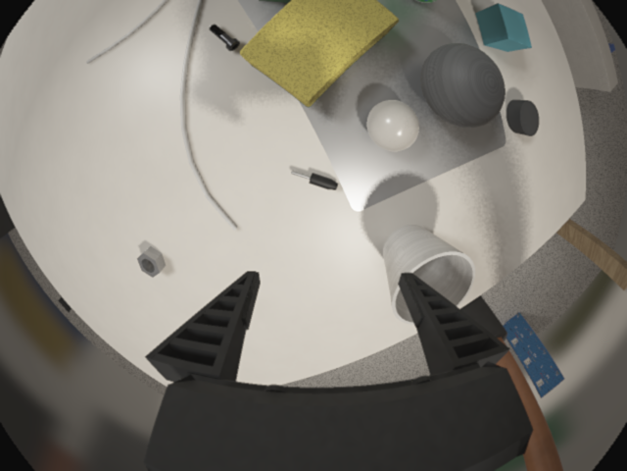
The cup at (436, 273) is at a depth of 21.9 cm.
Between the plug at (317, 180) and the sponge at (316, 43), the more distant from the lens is the plug.
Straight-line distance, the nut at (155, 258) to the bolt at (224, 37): 24.4 cm.
